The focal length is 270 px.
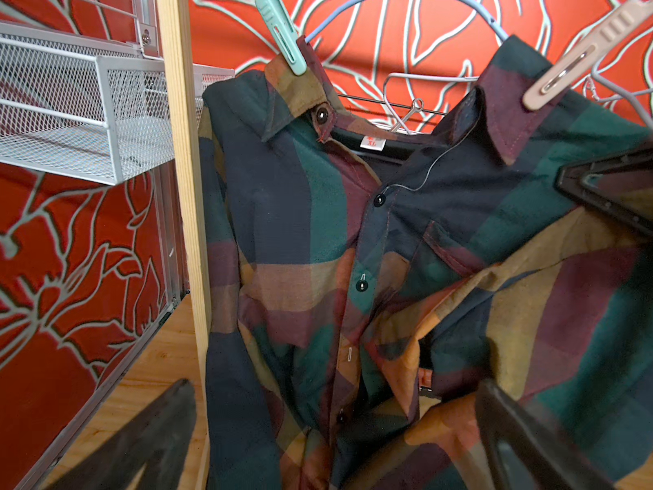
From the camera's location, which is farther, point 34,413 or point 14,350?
point 34,413

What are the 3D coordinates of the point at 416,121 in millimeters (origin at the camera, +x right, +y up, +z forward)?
(158, 203, 470)

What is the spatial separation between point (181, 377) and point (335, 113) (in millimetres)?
457

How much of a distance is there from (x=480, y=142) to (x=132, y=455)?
0.234m

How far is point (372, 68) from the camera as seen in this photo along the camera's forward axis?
438mm

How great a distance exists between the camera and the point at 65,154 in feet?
0.830

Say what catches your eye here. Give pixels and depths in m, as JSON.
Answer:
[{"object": "hanging plaid shirt", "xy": [301, 203], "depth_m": 0.274}, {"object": "pink clothespin", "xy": [555, 76], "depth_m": 0.151}, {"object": "mint clothespin", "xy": [284, 47], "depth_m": 0.198}]

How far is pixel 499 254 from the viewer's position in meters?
0.209

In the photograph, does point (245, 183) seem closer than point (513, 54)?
No

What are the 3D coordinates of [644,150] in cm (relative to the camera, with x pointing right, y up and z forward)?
(18.1, 5.0, 14.7)

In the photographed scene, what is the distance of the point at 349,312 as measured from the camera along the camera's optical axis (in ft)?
0.919

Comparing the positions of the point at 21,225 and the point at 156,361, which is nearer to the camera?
the point at 21,225

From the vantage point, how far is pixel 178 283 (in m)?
0.628

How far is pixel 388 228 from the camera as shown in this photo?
10.17 inches

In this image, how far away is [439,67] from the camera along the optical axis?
1.412 feet

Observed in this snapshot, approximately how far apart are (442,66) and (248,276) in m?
0.426

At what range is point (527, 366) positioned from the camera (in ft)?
0.635

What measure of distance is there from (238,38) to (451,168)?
0.412 metres
